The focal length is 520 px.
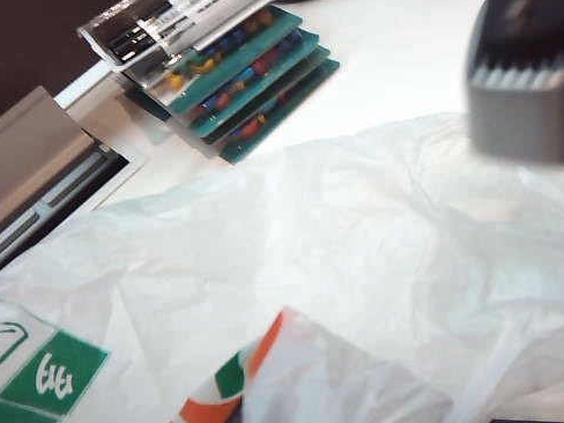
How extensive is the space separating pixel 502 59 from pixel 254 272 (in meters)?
0.249

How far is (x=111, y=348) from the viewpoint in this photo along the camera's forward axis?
32.9 centimetres

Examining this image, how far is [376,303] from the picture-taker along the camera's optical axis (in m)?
0.299

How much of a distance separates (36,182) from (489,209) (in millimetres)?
395

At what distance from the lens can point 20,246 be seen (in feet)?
1.459

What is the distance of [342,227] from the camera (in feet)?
1.113

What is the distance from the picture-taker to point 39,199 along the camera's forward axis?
18.80 inches

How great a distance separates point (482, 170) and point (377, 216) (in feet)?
0.238

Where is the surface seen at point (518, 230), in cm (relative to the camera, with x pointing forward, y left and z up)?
(29.4, -13.5, -1.1)

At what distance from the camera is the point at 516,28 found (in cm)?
11.1

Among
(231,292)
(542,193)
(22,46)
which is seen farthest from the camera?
(22,46)

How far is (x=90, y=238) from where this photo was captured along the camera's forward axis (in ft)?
1.340

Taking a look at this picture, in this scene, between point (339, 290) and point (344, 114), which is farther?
point (344, 114)

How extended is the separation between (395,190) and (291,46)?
0.532 ft

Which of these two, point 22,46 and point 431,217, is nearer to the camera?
point 431,217

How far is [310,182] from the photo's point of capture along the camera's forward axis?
37.3 centimetres

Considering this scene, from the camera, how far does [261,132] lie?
423 millimetres

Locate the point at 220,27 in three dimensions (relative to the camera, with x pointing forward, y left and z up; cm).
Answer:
(42.0, 4.9, 14.7)

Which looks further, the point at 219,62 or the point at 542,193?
the point at 219,62

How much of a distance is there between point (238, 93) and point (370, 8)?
15.7 centimetres

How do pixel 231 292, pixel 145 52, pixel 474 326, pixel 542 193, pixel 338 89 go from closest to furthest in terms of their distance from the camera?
pixel 474 326 < pixel 542 193 < pixel 231 292 < pixel 145 52 < pixel 338 89

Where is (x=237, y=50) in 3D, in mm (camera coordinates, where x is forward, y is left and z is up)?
(426, 36, 131)

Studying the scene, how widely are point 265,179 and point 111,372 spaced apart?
164 mm
